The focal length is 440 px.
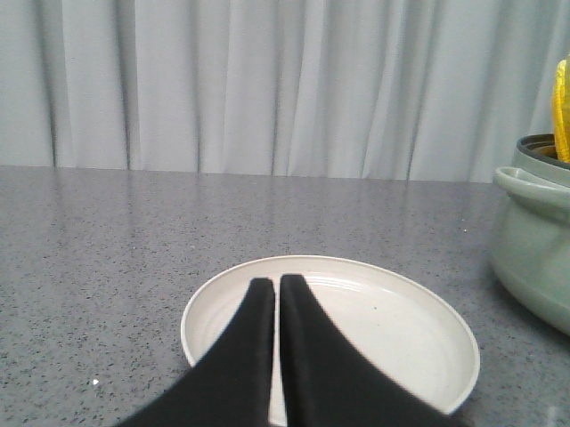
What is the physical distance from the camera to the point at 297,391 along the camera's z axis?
0.070 m

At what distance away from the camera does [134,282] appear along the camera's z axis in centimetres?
39.5

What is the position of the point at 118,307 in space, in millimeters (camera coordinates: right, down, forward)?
(-126, 93, 356)

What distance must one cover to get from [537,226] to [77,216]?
48.7 centimetres

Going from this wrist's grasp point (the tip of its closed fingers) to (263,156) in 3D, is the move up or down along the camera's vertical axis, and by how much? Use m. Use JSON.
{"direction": "up", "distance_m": 0.094}

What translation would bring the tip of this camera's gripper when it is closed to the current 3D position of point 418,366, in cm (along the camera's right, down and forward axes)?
(9.3, 8.4, 17.0)

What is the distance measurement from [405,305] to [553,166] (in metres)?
0.148

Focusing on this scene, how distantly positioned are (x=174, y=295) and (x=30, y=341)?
10.9cm

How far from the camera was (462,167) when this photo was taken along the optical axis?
0.774 meters

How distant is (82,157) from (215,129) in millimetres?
228

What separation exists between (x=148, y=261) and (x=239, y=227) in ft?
0.425

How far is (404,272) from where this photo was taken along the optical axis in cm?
43.7

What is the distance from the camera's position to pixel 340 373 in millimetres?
72

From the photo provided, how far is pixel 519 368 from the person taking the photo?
30.6 cm

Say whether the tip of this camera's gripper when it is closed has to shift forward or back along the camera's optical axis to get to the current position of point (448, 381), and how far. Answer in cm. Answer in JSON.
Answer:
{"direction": "forward", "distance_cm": 14.9}

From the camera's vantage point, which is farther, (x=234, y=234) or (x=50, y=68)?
(x=50, y=68)

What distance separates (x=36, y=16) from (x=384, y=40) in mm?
545

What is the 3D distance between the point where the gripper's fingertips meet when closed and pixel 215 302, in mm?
225

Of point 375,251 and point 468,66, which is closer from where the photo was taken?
point 375,251

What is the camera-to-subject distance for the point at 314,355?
0.078 metres

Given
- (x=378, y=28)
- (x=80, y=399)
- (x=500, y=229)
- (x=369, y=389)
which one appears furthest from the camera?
(x=378, y=28)

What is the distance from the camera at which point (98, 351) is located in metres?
0.304

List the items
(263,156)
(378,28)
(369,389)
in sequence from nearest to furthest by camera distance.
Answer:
(369,389) → (378,28) → (263,156)

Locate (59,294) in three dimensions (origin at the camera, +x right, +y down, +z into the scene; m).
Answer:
(-0.181, 0.086, 0.370)

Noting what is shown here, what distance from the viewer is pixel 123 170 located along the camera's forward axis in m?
0.752

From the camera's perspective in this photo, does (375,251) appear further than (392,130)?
No

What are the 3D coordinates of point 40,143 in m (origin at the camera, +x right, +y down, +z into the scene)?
(-0.394, -0.082, 0.743)
